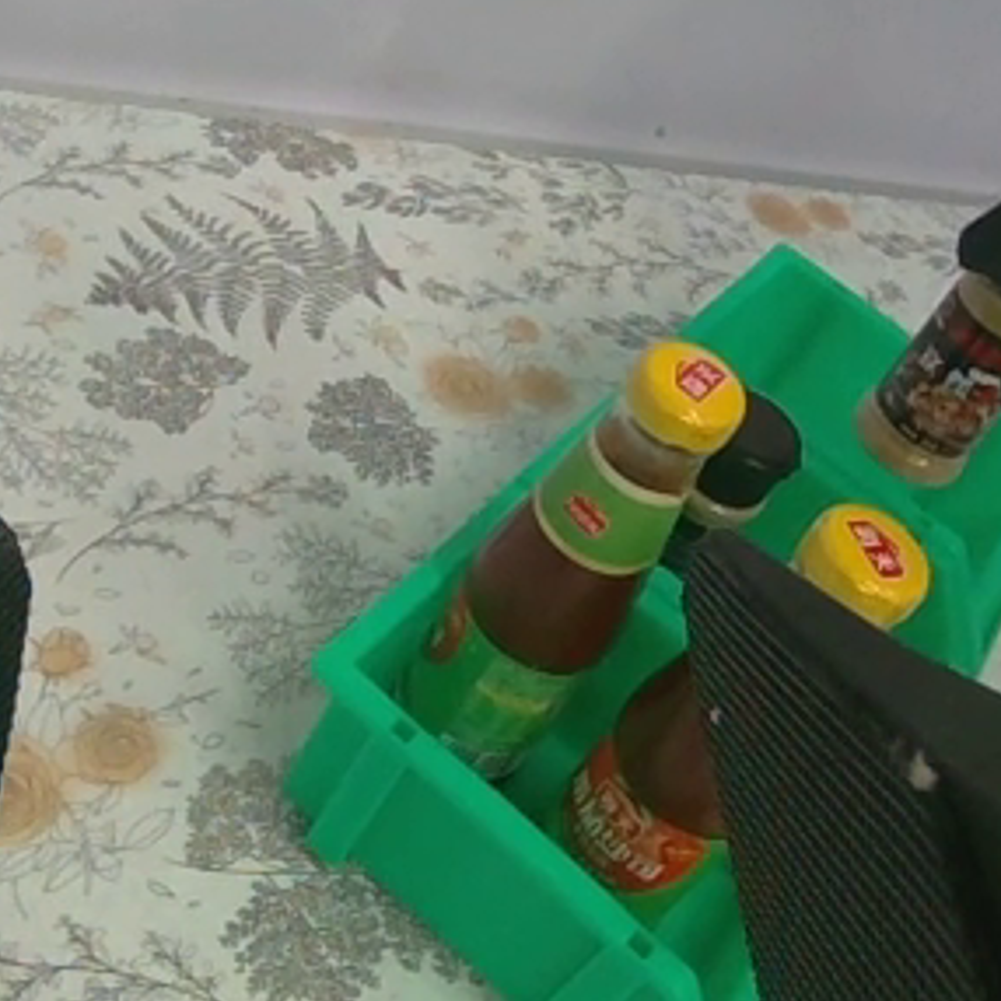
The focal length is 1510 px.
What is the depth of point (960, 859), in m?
0.082
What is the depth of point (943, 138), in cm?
95.3
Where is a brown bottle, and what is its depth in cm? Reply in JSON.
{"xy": [565, 561], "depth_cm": 44.6}
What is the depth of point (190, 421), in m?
0.611
